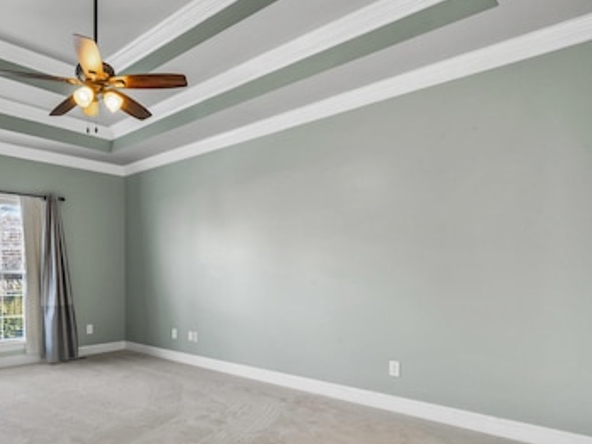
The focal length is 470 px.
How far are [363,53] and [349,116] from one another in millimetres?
775

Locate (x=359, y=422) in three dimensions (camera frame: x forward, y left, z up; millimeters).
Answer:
(3598, -456, -1526)

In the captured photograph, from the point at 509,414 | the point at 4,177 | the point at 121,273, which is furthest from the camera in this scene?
the point at 121,273

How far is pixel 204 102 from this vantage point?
4626 mm

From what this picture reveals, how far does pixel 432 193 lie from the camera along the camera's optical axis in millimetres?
3935

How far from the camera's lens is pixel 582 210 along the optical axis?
3.43 metres

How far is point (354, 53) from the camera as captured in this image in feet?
12.1

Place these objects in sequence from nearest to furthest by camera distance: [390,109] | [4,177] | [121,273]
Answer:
[390,109] → [4,177] → [121,273]

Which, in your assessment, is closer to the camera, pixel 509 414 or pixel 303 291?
pixel 509 414

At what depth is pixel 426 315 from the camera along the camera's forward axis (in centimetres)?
389

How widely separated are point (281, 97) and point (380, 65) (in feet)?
2.92

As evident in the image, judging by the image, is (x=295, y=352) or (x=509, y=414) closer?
(x=509, y=414)

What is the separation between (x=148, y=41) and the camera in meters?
3.92

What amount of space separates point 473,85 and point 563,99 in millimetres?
568

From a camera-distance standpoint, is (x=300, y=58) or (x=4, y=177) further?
(x=4, y=177)

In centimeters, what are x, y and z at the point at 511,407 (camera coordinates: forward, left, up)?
(352, -144, -130)

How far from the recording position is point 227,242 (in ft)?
17.0

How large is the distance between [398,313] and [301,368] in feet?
3.61

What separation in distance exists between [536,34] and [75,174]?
4926mm

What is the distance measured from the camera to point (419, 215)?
3.98m

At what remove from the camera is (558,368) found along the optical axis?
341 centimetres

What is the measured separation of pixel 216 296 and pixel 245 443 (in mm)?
2330

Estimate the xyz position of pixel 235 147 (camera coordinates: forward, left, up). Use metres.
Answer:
(5.19, 0.70, 0.81)
